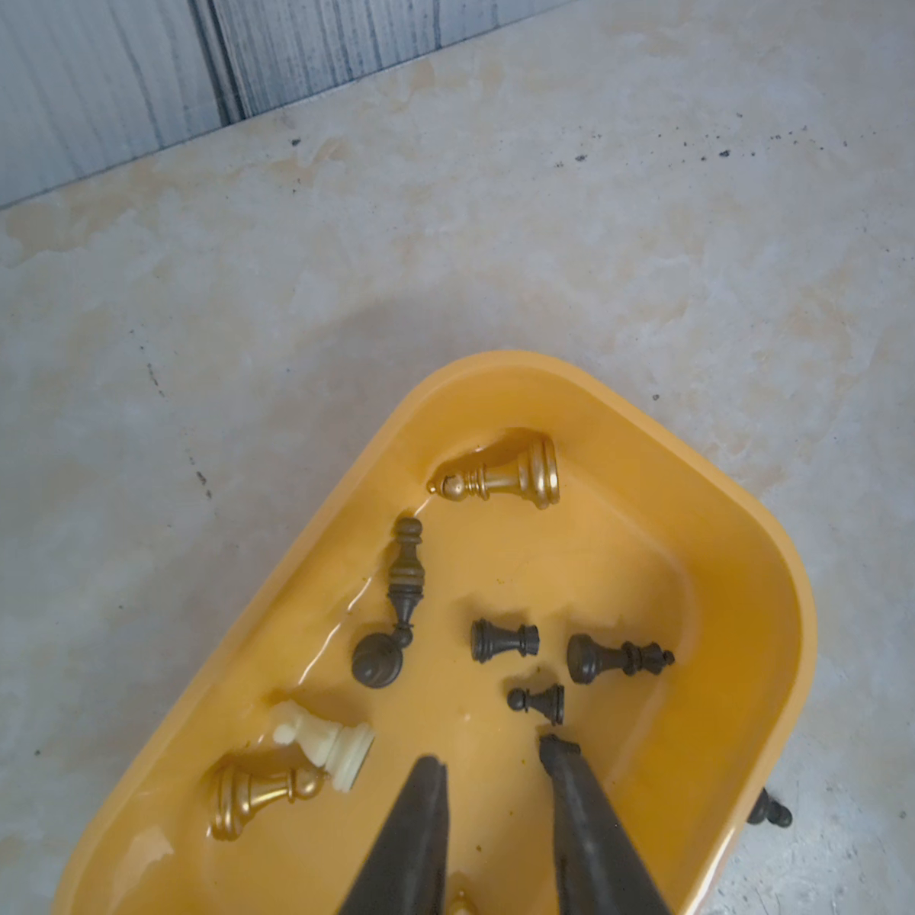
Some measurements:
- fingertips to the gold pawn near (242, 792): 15cm
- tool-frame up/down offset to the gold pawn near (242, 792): 10cm down
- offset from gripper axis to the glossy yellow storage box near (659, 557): 8cm to the right, 5cm down
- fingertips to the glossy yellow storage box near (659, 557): 16cm
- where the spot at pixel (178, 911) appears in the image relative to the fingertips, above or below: below
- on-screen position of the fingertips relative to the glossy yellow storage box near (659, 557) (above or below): below
